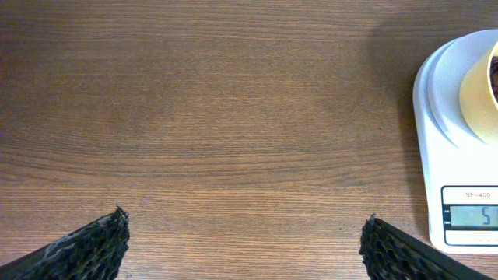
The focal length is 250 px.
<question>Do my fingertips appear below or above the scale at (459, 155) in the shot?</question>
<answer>below</answer>
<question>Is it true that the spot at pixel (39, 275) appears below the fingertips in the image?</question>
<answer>yes</answer>
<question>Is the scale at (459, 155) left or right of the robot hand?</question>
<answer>right</answer>
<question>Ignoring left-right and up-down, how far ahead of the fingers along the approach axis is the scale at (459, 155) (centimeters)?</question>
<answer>14.1cm</answer>
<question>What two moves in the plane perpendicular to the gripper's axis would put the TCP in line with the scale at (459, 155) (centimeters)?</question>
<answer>20.4cm right, 4.8cm down</answer>
